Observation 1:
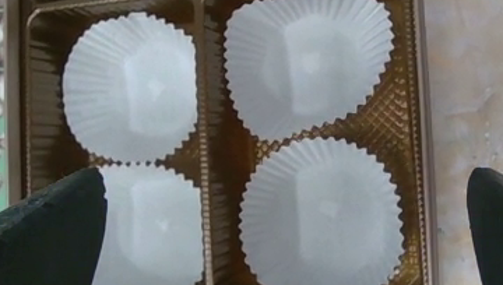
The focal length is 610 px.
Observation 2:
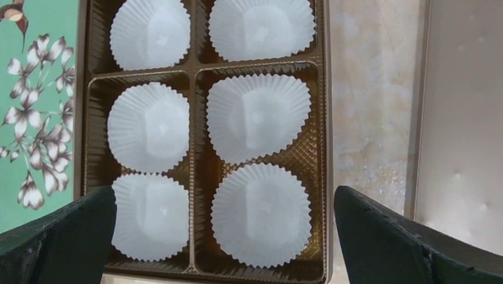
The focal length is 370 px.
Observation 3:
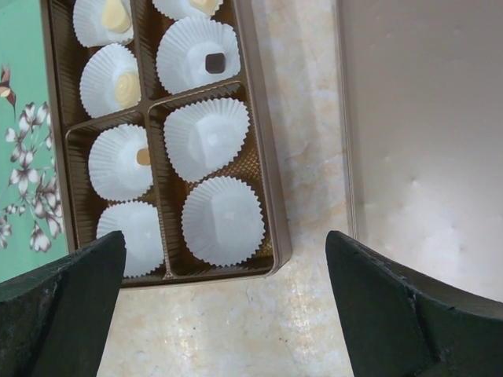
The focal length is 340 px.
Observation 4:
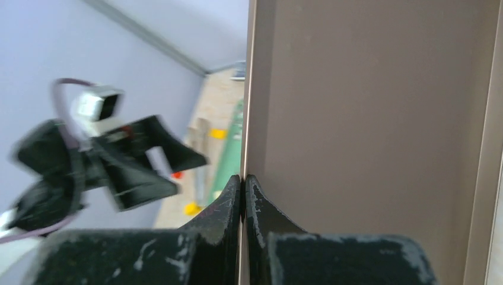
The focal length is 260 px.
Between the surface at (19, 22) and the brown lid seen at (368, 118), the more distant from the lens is the surface at (19, 22).
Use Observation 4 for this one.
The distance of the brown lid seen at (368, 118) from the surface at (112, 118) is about 0.34m.
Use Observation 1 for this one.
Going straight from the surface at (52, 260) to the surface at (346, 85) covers 0.20m.
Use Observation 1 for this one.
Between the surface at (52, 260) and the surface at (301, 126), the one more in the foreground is the surface at (52, 260).
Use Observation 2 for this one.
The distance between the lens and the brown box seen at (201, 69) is 0.28m.
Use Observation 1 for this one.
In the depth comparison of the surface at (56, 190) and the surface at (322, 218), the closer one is the surface at (56, 190).
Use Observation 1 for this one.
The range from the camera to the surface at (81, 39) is 0.32m.
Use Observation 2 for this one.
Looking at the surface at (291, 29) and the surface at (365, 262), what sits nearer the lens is the surface at (365, 262).
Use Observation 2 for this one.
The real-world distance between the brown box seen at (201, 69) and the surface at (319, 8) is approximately 0.10m.
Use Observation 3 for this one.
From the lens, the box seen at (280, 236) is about 0.28m away.
